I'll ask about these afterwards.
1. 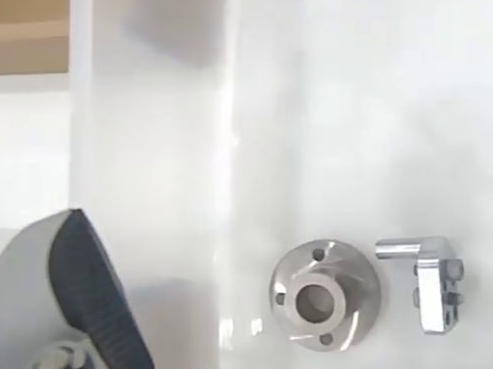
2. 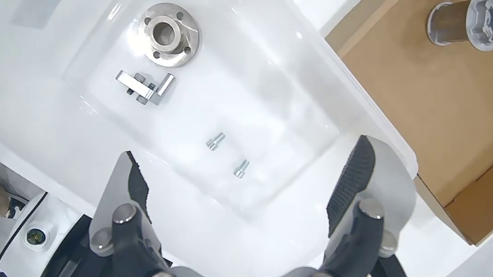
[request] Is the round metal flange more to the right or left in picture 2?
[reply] Left.
